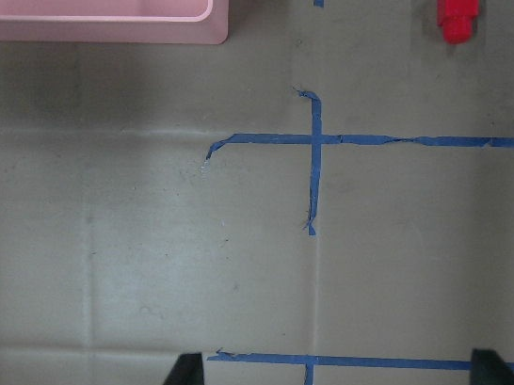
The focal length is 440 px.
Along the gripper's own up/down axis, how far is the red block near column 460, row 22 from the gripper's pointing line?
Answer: 20 cm up
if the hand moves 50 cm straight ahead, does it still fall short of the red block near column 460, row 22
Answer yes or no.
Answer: no
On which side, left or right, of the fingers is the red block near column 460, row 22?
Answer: right
